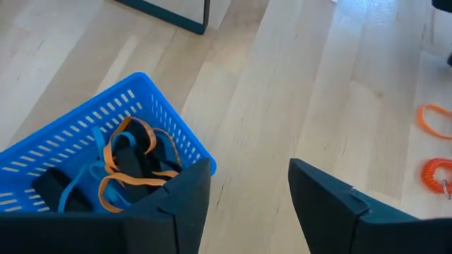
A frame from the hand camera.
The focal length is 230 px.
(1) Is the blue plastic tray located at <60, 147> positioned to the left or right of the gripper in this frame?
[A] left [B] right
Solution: [A] left
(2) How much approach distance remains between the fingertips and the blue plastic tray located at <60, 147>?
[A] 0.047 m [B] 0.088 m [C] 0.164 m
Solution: [B] 0.088 m
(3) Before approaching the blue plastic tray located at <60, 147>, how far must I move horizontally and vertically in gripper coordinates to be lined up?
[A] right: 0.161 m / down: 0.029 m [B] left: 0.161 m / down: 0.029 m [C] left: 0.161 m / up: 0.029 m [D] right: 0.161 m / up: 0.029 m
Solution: [B] left: 0.161 m / down: 0.029 m
